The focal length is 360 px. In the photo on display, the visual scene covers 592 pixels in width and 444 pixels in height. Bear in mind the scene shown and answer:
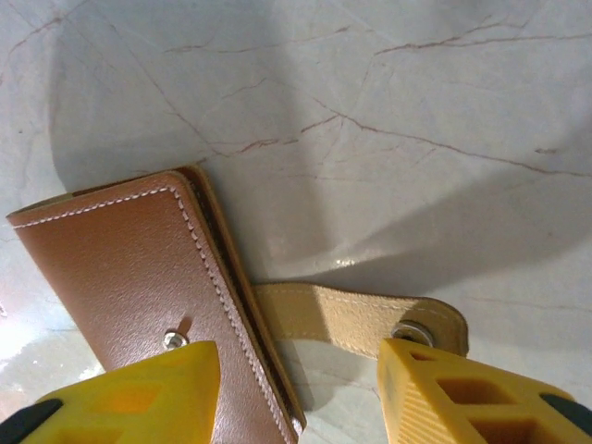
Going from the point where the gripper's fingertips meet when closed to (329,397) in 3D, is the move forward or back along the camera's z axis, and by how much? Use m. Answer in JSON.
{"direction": "forward", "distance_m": 0.033}

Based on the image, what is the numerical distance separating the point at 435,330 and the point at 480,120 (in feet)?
0.174

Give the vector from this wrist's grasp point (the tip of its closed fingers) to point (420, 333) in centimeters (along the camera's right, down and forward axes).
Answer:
(3.1, -0.7, 0.0)

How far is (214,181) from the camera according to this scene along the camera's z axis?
103 millimetres

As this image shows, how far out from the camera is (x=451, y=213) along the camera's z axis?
0.273 ft

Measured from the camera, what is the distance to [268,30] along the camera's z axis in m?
0.080

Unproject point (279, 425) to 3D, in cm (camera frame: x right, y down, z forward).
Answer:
(-0.4, 6.9, 12.3)

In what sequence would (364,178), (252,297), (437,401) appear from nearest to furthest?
(437,401) → (364,178) → (252,297)

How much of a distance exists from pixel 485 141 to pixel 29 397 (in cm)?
28.7

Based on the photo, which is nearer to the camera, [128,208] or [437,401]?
[437,401]

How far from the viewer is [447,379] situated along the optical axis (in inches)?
2.76

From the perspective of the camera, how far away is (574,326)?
0.276ft

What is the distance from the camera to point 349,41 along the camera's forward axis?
0.247ft

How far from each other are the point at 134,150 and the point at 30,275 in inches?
3.94

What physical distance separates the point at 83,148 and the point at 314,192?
7.8 centimetres

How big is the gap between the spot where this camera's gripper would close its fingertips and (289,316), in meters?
0.023

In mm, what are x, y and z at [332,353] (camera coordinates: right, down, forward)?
(13, 42, 116)

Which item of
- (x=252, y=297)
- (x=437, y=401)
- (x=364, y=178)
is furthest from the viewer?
(x=252, y=297)

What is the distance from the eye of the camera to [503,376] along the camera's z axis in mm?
69

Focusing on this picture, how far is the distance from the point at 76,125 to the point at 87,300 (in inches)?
2.25

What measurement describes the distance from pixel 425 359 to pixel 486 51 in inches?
2.51

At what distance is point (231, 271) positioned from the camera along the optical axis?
0.104 m

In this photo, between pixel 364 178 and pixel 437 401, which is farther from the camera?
pixel 364 178

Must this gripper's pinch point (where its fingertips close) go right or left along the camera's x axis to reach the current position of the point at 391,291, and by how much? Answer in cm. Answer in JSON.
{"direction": "right", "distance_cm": 2.5}

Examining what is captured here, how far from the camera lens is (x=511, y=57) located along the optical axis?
0.067 meters

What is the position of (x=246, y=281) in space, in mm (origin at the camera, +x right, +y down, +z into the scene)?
(-13, 17, 108)
